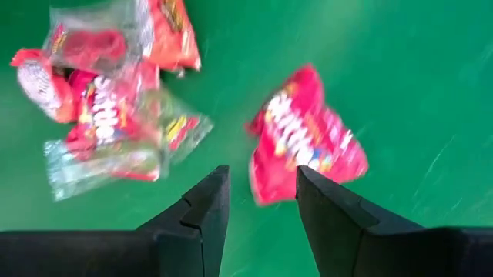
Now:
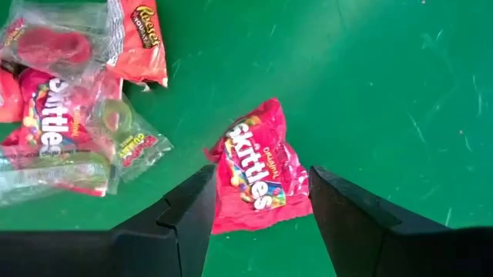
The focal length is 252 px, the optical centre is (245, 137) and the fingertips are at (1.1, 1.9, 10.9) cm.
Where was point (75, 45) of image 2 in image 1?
[112, 42]
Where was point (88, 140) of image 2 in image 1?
[136, 129]
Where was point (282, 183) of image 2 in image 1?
[327, 146]
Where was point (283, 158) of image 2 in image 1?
[325, 122]
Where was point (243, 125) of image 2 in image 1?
[281, 94]
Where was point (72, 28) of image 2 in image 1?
[106, 27]
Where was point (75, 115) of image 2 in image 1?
[122, 107]
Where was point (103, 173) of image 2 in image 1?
[154, 158]
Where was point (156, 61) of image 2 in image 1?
[187, 45]
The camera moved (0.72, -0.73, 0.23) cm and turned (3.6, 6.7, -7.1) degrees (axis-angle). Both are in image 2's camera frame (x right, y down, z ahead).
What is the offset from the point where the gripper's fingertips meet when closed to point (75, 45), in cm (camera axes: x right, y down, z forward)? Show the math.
Same point in image 1: (112, 42)
Lens distortion: small, but there's too little parallax to triangulate reliably
Depth ~ 16.2 cm
Right of the camera = (x - centre x) * depth / focal length = (75 - 245) * 16.2 / 252 = -10.9 cm
Down from the camera = (y - centre y) * depth / focal length = (45 - 137) * 16.2 / 252 = -5.9 cm
Offset = (right, down, depth) - fingertips = (-10.9, -5.9, 16.2) - (1.1, 1.9, 10.9) = (-12.0, -7.8, 5.3) cm
Between the fingers? no
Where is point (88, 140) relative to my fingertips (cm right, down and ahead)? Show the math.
Same point in image 1: (136, 129)
Lens distortion: small, but there's too little parallax to triangulate reliably
Depth ~ 16.4 cm
Right of the camera = (x - centre x) * depth / focal length = (88 - 245) * 16.4 / 252 = -10.2 cm
Down from the camera = (y - centre y) * depth / focal length = (140 - 137) * 16.4 / 252 = 0.2 cm
Offset = (right, down, depth) - fingertips = (-10.2, 0.2, 16.4) - (1.1, 1.9, 10.9) = (-11.3, -1.7, 5.5) cm
Between the fingers? no
